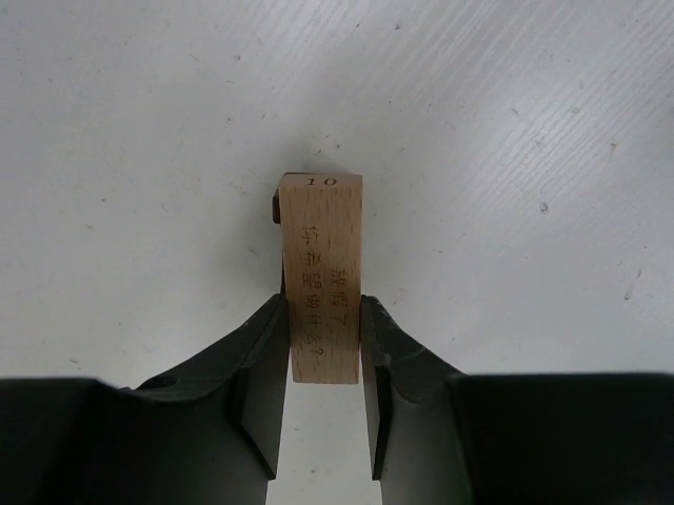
Question: What's the depth of the spot at pixel (232,251) in this frame, in metres? Return JSON.
Answer: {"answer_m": 0.179}

Question: Quick one: depth of the spot at pixel (533,23), in metres? Return JSON.
Answer: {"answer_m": 0.136}

Question: If I'm looking through this camera, how far away is the spot at pixel (103,254), in metres? Return JSON.
Answer: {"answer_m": 0.180}

Question: Tell me how far into the scene the spot at pixel (643,206) sits, measured from the camera. I need it in metres. Return JSON.
Answer: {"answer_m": 0.165}

Question: i need the depth for the spot at pixel (149,61)
I need it in metres. Return JSON.
Answer: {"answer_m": 0.144}

Question: Give me the direct distance from the spot at pixel (232,251) to the spot at pixel (643,206). I need it in metres. Return JSON.
Answer: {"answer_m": 0.171}

Question: Estimate the distance that separates the spot at pixel (251,285) and the spot at pixel (149,61). I need it in metres. Return JSON.
Answer: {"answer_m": 0.096}

Question: Report the point-to-point distance between the spot at pixel (533,23) and the spot at pixel (103,254). I need it in metres. Return JSON.
Answer: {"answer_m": 0.190}

